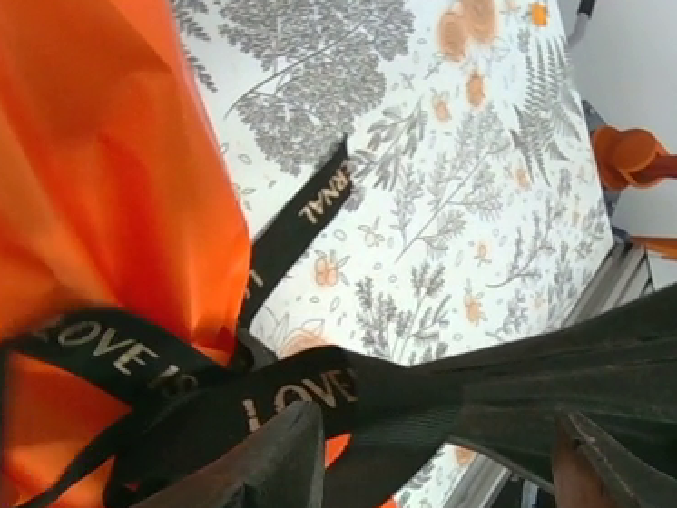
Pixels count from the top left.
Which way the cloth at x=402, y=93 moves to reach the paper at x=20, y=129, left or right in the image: left.
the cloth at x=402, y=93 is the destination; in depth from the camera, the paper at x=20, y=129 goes farther
